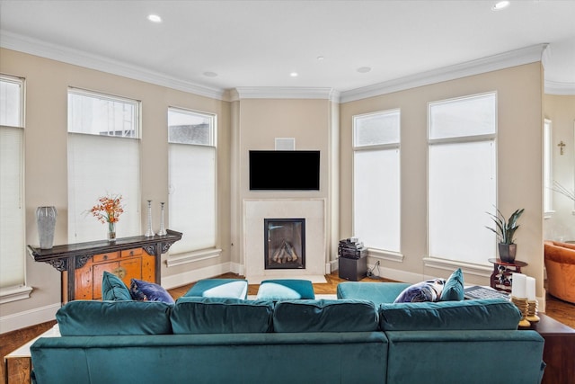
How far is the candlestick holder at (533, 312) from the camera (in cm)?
202.0
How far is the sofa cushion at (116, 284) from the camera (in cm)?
206.6
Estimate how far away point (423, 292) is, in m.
2.16
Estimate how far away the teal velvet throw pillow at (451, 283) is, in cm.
207.4
